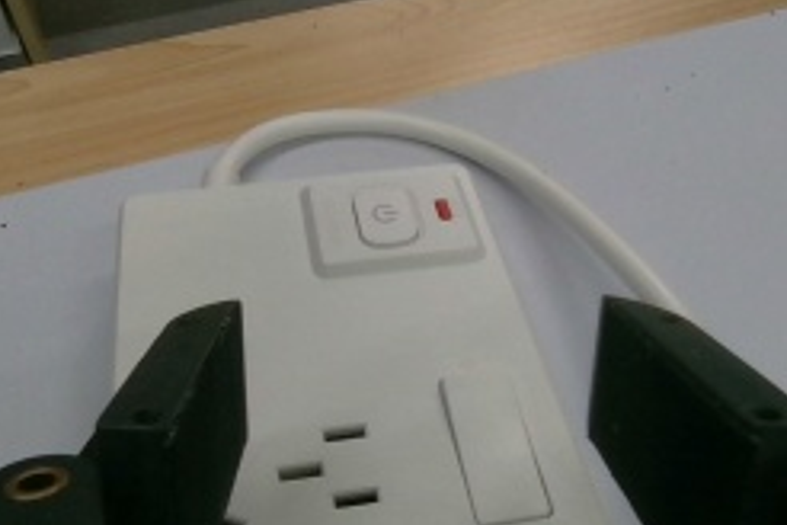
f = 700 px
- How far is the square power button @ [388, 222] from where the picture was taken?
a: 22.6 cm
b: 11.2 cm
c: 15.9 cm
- c
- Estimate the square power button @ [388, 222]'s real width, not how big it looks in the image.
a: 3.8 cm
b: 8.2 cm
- a
